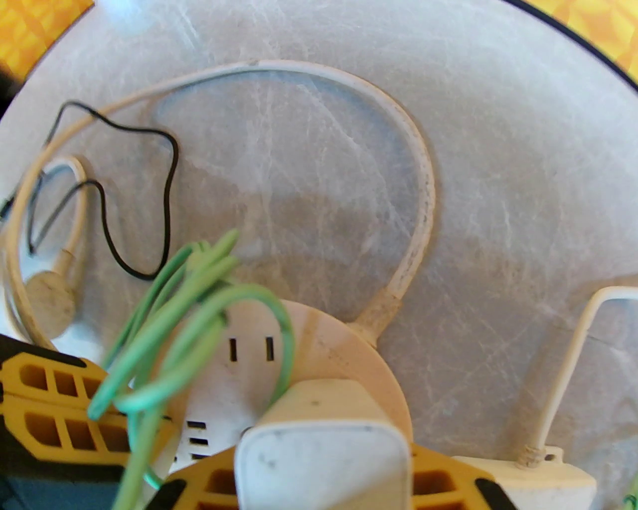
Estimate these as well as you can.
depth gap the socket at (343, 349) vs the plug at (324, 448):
2.2 inches
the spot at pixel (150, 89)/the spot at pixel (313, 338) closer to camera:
the spot at pixel (313, 338)
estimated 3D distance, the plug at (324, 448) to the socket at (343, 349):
2.2 inches
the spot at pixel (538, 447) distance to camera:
4.3 inches
